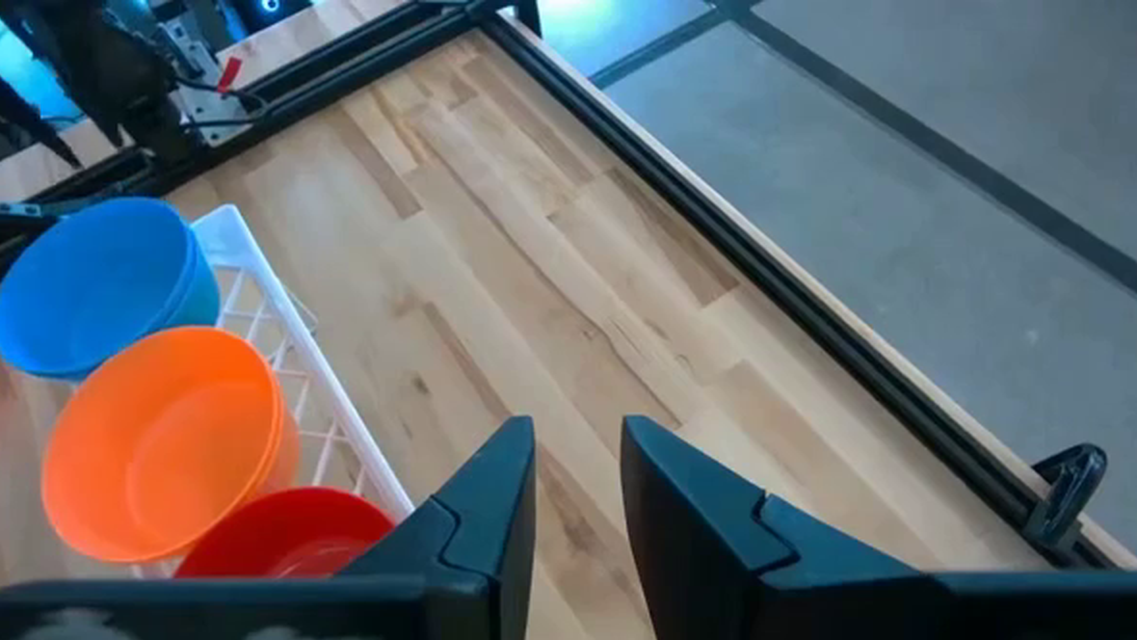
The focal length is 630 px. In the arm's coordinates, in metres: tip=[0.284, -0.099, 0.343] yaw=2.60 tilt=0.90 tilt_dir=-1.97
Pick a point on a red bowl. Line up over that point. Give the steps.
Red bowl: at (305, 529)
Going straight down, the gripper lands at: (640, 637)
Gap right in the picture ≈ -0.149 m
Gap up in the picture ≈ 0.033 m
Picture right, in the arm's axes = (cos(yaw), sin(yaw)) = (cos(2.60), sin(2.60)) = (-0.857, 0.516)
Picture up, in the arm's axes = (-sin(yaw), cos(yaw)) = (-0.516, -0.857)
Move = gap right · picture right + gap up · picture up = -0.149 · (-0.857, 0.516) + 0.033 · (-0.516, -0.857) = (0.111, -0.105) m
Goal = tip + move = (0.284, -0.099) + (0.111, -0.105) = (0.395, -0.204) m
Length of the move = √(0.111² + (-0.105)²) = 0.153 m
Already lined up (within 0.02 m)? 0.153 ≥ 0.02, so no
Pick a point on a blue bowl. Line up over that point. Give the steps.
Blue bowl: at (106, 282)
Going straight down, the gripper lands at: (640, 637)
Gap right in the picture ≈ -0.318 m
Gap up in the picture ≈ 0.194 m
Picture right, in the arm's axes = (cos(yaw), sin(yaw)) = (cos(2.60), sin(2.60)) = (-0.857, 0.516)
Picture up, in the arm's axes = (-sin(yaw), cos(yaw)) = (-0.516, -0.857)
Move = gap right · picture right + gap up · picture up = -0.318 · (-0.857, 0.516) + 0.194 · (-0.516, -0.857) = (0.172, -0.330) m
Goal = tip + move = (0.284, -0.099) + (0.172, -0.330) = (0.456, -0.429) m
Length of the move = √(0.172² + (-0.330)²) = 0.372 m
Already lined up (within 0.02 m)? 0.372 ≥ 0.02, so no
